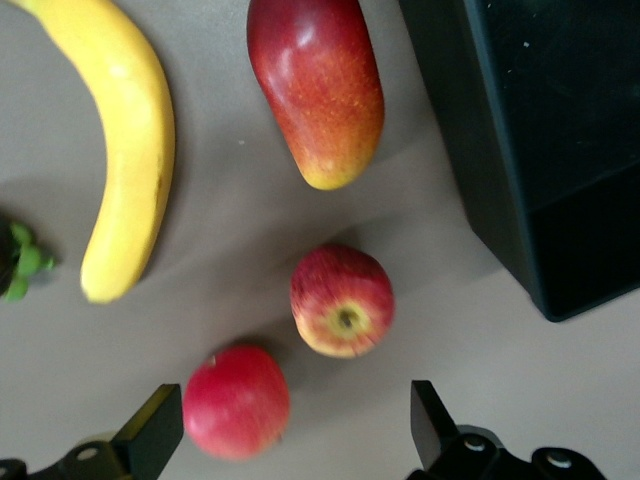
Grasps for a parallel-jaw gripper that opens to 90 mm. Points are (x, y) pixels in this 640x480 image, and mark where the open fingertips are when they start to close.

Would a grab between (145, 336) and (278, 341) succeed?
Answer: No

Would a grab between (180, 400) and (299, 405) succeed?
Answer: Yes

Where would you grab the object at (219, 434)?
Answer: [[178, 395], [301, 397]]

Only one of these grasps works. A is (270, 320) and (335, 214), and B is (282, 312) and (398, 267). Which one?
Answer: B

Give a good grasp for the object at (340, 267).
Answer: [[278, 310], [401, 272]]

